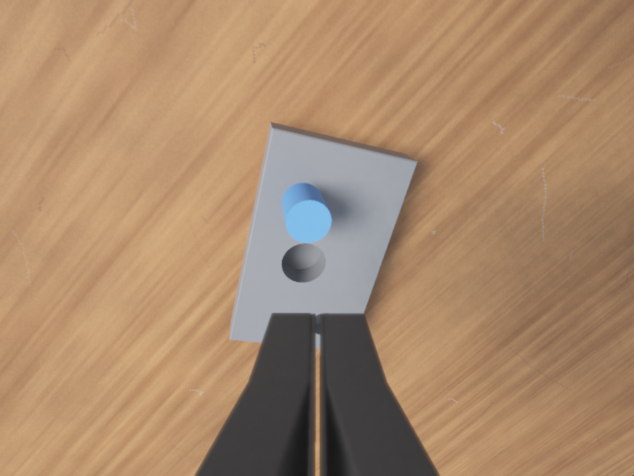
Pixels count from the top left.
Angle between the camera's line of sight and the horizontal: 63°
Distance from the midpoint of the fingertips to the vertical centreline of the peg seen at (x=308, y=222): 1 cm
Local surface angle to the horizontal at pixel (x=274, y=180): 0°
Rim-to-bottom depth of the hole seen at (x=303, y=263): 1 cm
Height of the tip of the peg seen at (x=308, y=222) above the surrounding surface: 2 cm
